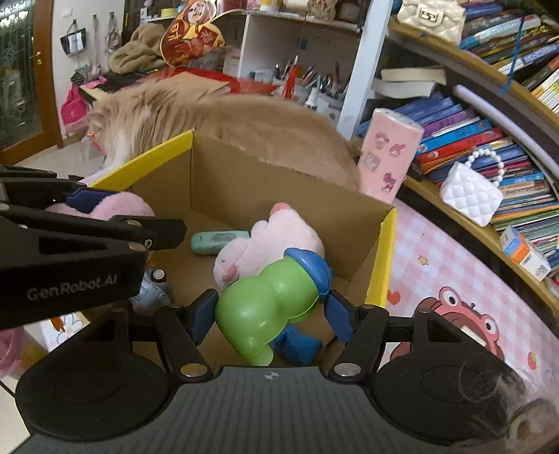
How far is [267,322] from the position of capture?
11.7 centimetres

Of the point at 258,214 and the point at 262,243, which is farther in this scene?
the point at 258,214

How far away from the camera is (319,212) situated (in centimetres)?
26.1

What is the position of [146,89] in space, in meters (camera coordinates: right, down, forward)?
(-0.219, -0.252, 0.376)

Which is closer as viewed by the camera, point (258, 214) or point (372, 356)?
point (372, 356)

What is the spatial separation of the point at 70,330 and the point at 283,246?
23.6cm

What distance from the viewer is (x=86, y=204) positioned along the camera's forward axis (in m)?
0.126

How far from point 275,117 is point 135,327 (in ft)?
1.233

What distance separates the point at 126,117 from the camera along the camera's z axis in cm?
36.2

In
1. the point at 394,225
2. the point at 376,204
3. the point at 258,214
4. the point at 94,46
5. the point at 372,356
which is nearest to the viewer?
the point at 372,356

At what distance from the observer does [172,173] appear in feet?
0.898

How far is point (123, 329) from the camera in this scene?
0.227ft

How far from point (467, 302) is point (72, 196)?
1.562 feet

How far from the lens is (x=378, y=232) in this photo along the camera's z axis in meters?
0.244

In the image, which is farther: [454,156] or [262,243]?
[454,156]

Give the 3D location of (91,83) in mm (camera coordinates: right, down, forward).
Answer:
(-773, -642, 796)

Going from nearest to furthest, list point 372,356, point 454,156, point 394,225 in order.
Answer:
1. point 372,356
2. point 394,225
3. point 454,156

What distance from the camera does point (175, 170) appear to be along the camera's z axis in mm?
279

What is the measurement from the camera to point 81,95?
815 mm

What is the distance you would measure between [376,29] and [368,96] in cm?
14.7

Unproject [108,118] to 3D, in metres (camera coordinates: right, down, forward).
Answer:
(-0.281, -0.198, 0.359)

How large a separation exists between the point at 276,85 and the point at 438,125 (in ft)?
1.418

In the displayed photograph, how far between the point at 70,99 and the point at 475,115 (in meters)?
2.620
